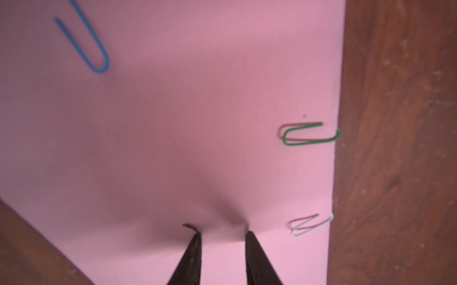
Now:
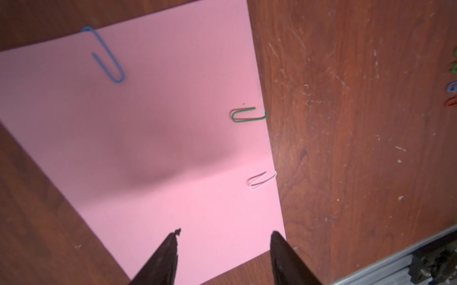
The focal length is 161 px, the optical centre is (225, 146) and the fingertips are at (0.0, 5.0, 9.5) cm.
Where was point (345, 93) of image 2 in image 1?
out of view
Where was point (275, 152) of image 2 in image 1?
[350, 180]
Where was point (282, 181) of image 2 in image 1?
[350, 218]
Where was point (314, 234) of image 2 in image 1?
[375, 282]
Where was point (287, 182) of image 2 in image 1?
[357, 220]
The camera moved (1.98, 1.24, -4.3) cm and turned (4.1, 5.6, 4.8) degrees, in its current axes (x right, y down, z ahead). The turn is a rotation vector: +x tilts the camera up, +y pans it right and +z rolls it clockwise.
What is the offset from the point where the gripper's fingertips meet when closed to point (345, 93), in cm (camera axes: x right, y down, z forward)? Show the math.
In image 1: out of view, so can't triangulate
Depth by eye ≈ 13.3 cm
Right of the camera ≈ 10.0 cm
Down from the camera ≈ -4.1 cm
From the fingertips = (right, down, depth) − fingertips = (10.0, -4.1, 13.3) − (0.0, 5.0, 9.5) = (10.0, -9.1, 3.8) cm
If I closed now, would that point be between the fingertips? no
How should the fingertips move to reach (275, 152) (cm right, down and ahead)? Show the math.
In image 1: (350, 180)
Lens distortion: small
With the camera's turn undone = (350, 180) rotated by (-4.1, -5.6, -4.8) degrees = (331, 180)
Parallax in x = 331 − 275 = 56 px
Pixels from centre = 331 − 225 = 106 px
Depth = (focal length × move right − pixels from centre × move ahead) ÷ parallax = (161 × 1.98 − 106 × (-4.3)) ÷ 56 = (318.78 − (-455.8)) ÷ 56 = 774.58 ÷ 56 = 13.8 cm
Right of the camera = (x − centre x) × depth ÷ focal length = (275 − 225) × 13.8 ÷ 161 = 4.3 cm
Down from the camera = (y − centre y) × depth ÷ focal length = (152 − 146) × 13.8 ÷ 161 = 0.5 cm
From the fingertips = (right, down, depth) − fingertips = (4.3, 0.5, 13.8) − (0.0, 5.0, 9.5) = (4.3, -4.5, 4.3) cm
If I closed now, would that point be between the fingertips? no
